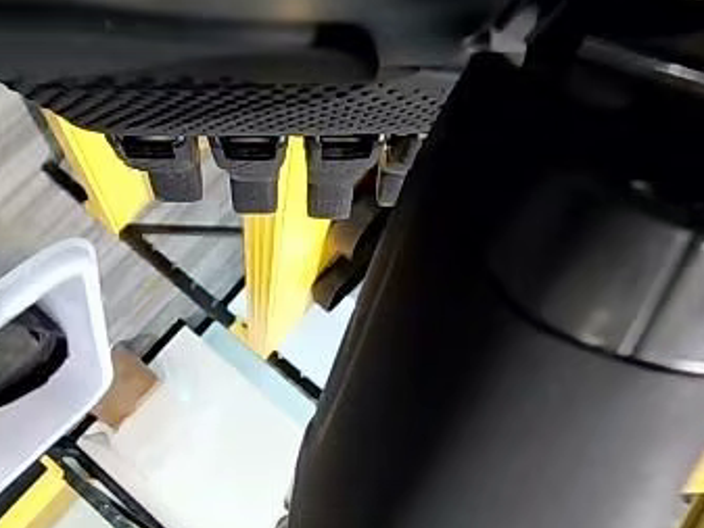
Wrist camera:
How far into the scene is pixel (450, 86), counting from the camera?
Answer: 3.1 in.
How far into the scene is pixel (387, 261), counting from the camera?
Answer: 2.5 in.
How far into the scene is pixel (28, 197), counting from the camera?
Answer: 46.0 in.
How far into the scene is pixel (182, 193), counting from the camera?
Answer: 6.0 in.
How far into the scene is pixel (5, 117), counting from the camera?
Answer: 38.7 in.
How far into the scene is pixel (366, 499), counting from the camera?
Answer: 2.6 in.
